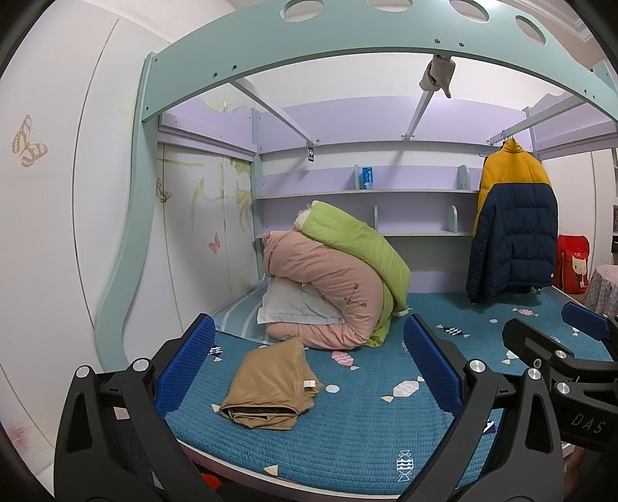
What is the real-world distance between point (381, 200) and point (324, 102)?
2.281ft

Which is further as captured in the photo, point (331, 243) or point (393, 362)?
point (331, 243)

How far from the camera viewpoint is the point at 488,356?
0.628 meters

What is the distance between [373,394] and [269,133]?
57.55 inches

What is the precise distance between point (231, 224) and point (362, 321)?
828mm

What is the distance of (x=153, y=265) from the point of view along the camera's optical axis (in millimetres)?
720

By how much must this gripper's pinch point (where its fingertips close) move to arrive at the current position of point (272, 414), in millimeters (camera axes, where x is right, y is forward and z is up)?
(-93, 357, -383)

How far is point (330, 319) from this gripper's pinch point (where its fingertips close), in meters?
0.790

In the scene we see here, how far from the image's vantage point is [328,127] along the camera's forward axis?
126.2cm

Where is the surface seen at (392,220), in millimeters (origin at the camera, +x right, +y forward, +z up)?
(467, 1264, 163)

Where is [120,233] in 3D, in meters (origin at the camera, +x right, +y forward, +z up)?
(-0.597, 0.572, 0.051)

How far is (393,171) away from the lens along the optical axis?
123.6 cm

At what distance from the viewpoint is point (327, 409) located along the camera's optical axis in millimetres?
560

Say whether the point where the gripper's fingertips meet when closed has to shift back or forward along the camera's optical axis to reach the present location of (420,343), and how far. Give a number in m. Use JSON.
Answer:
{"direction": "back", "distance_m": 0.039}

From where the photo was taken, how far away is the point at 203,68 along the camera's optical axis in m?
0.468

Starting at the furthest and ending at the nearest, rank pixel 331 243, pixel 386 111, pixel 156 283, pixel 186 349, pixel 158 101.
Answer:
pixel 386 111 > pixel 331 243 > pixel 156 283 > pixel 158 101 > pixel 186 349

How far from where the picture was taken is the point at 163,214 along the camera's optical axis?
2.528 feet

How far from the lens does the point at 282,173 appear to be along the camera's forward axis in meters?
1.422

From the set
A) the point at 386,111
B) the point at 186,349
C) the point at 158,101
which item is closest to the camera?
the point at 186,349

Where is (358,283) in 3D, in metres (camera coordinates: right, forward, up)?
(0.181, 0.850, -0.126)

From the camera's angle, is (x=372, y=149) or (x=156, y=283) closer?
(x=156, y=283)

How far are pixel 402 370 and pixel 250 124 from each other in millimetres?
1515

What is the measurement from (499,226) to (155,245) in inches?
56.55

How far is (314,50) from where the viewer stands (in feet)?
1.293

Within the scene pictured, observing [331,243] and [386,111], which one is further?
[386,111]

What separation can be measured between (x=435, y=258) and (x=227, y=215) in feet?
3.944

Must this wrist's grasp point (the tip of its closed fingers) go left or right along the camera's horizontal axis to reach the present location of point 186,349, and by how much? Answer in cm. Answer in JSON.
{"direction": "left", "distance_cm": 5.1}
